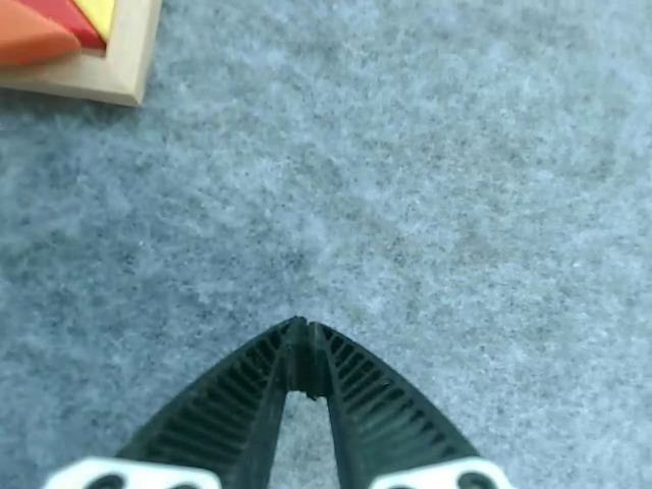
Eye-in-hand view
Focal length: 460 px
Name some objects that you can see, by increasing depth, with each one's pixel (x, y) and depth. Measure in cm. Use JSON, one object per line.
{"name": "orange puzzle piece", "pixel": [26, 37], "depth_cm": 11.7}
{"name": "wooden puzzle tray", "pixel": [116, 74], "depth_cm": 12.8}

